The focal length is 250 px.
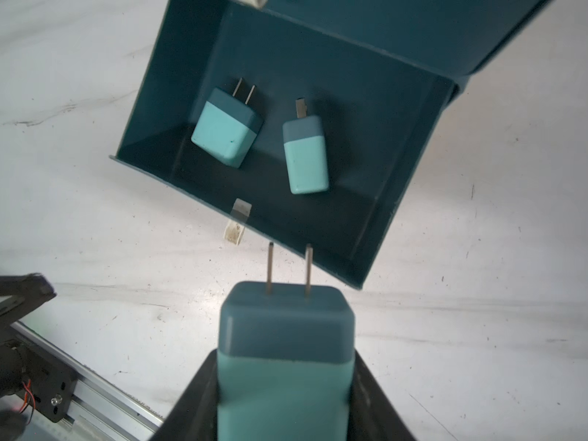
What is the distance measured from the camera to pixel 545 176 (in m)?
0.244

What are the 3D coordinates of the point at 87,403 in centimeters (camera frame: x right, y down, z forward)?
(-28.6, 23.6, 32.8)

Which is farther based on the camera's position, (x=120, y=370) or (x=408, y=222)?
(x=120, y=370)

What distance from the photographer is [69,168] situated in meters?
0.334

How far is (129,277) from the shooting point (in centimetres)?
31.6

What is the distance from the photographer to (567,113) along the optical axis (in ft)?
0.792

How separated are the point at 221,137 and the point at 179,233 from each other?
5.88 inches

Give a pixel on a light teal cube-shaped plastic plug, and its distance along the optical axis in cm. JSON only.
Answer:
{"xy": [285, 344], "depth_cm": 7.1}

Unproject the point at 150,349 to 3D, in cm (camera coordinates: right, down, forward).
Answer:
(-18.5, 15.6, 31.0)

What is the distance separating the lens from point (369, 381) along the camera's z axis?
74mm

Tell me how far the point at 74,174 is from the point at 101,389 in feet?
0.916

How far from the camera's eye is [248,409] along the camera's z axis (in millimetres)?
72

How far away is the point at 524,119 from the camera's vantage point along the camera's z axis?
247mm

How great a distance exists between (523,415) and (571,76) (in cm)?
30.1

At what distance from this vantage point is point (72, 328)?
330 millimetres

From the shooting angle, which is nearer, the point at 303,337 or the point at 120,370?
the point at 303,337

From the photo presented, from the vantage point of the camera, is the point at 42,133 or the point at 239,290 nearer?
the point at 239,290

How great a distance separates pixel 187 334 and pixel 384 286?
24.0cm
